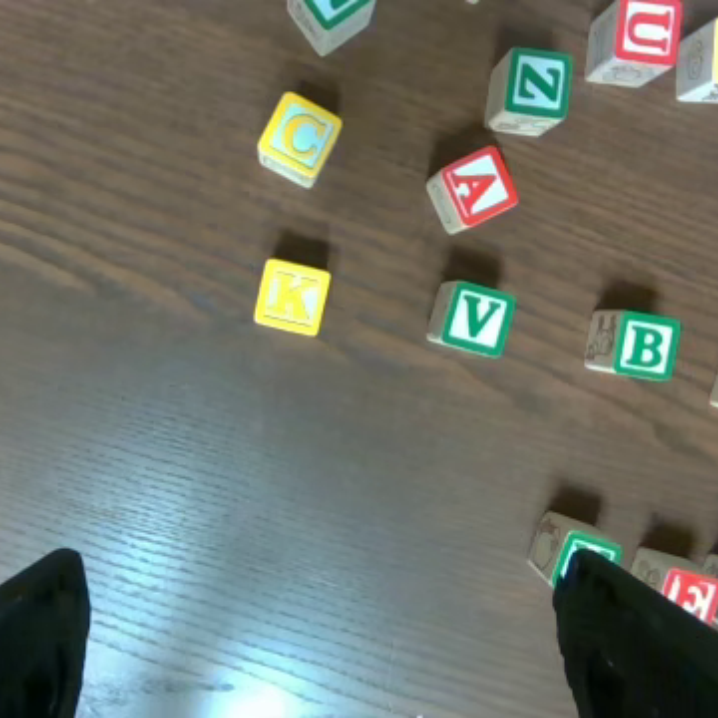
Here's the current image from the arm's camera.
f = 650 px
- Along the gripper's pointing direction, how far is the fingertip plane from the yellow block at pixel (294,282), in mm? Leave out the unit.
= 210
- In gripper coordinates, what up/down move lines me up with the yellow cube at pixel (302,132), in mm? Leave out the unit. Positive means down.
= -36
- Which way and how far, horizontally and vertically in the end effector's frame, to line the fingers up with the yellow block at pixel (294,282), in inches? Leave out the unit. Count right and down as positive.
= -0.4, 1.0
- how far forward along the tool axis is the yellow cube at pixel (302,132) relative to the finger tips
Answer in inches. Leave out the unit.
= 9.3
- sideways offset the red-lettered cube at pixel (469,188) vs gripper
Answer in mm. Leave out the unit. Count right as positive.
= 70
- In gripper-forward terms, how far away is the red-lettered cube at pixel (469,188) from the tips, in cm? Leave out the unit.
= 23.1
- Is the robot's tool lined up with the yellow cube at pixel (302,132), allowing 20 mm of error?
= No
